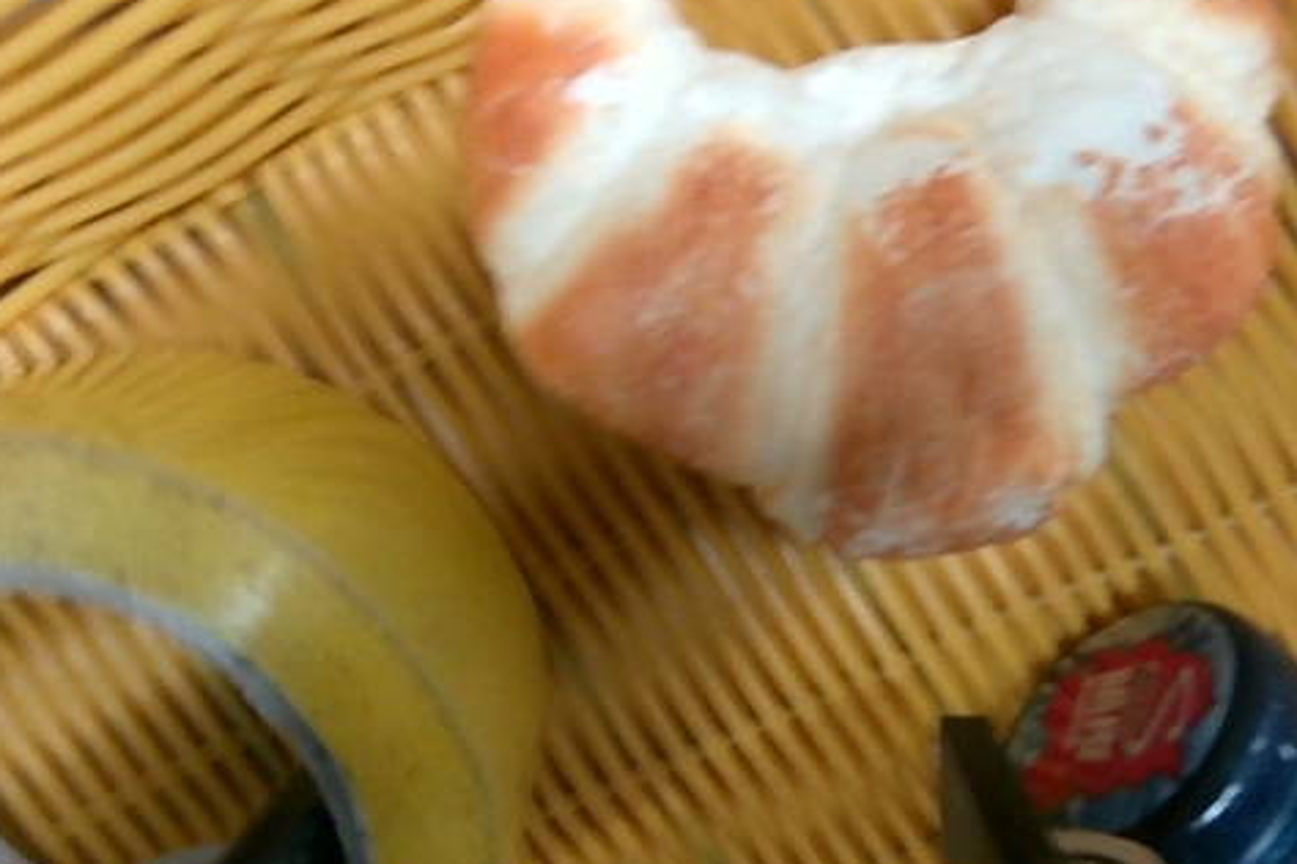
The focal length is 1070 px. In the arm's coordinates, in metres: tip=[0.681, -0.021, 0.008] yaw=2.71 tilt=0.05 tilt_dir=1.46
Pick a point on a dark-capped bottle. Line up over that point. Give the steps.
Dark-capped bottle: at (1196, 750)
Spot straight below the gripper: (667, 716)
Error right in the image ≈ 0.070 m
Error up in the image ≈ 0.013 m, ignoring height (the point only appears below the landing spot because of the viewpoint)
Image right, in the arm's axes = (cos(yaw), sin(yaw)) = (cos(2.71), sin(2.71)) = (-0.908, 0.418)
Image up, in the arm's axes = (-sin(yaw), cos(yaw)) = (-0.418, -0.908)
Move = error right * image right + error up * image up = 0.070 * (-0.908, 0.418) + 0.013 * (-0.418, -0.908) = (-0.069, 0.017) m
Target = tip + move = (0.681, -0.021) + (-0.069, 0.017) = (0.612, -0.004) m
Length of the move = sqrt((-0.069)^2 + 0.017^2) = 0.071 m
Lined up to begin with (within 0.02 m)? 0.071 >= 0.02, so no
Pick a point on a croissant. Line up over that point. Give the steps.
Croissant: at (881, 245)
Spot straight below the gripper: (667, 716)
Error right in the image ≈ 0.026 m
Error up in the image ≈ 0.079 m
Image right, in the arm's axes = (cos(yaw), sin(yaw)) = (cos(2.71), sin(2.71)) = (-0.908, 0.418)
Image up, in the arm's axes = (-sin(yaw), cos(yaw)) = (-0.418, -0.908)
Move = error right * image right + error up * image up = 0.026 * (-0.908, 0.418) + 0.079 * (-0.418, -0.908) = (-0.057, -0.061) m
Target = tip + move = (0.681, -0.021) + (-0.057, -0.061) = (0.624, -0.082) m
Length of the move = sqrt((-0.057)^2 + (-0.061)^2) = 0.083 m
Lined up to begin with (within 0.02 m)? 0.083 >= 0.02, so no
